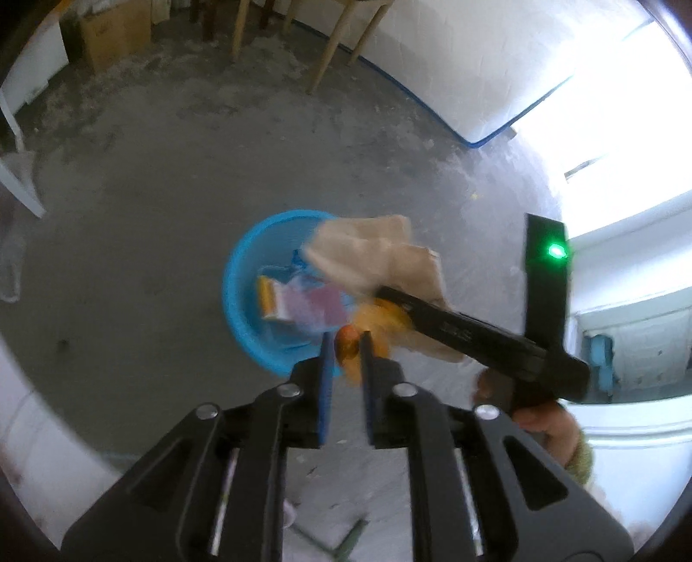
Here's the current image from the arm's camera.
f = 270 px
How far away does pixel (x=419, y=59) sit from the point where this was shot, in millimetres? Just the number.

755

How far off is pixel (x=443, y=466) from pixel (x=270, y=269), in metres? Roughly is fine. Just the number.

0.49

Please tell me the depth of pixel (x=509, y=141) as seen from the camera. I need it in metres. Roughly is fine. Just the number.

1.22

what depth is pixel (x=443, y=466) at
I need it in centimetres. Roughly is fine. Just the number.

5

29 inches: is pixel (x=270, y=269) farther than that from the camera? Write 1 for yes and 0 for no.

0

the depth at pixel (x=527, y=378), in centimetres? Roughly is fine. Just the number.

12

